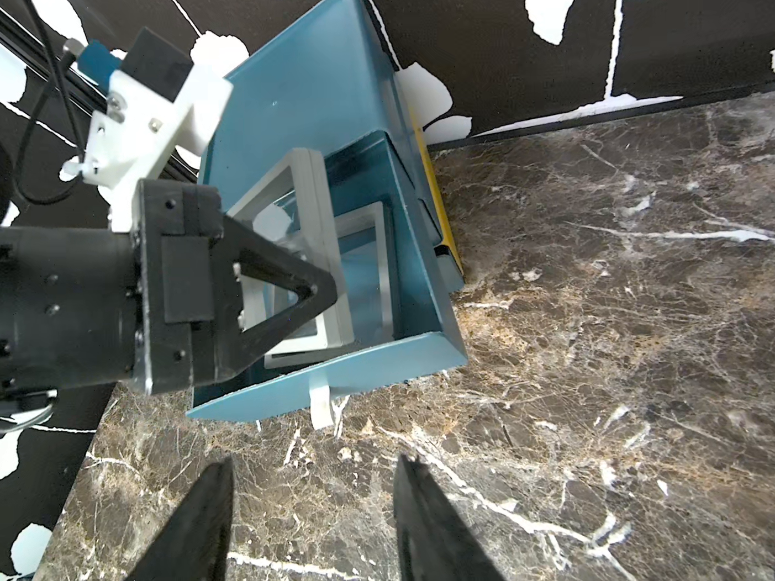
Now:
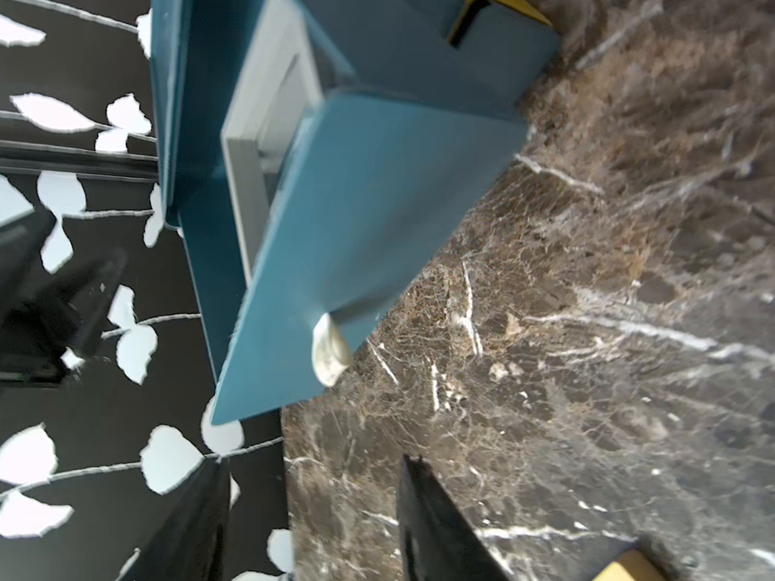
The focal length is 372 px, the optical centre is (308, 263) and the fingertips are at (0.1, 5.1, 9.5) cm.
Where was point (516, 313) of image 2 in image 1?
[373, 421]
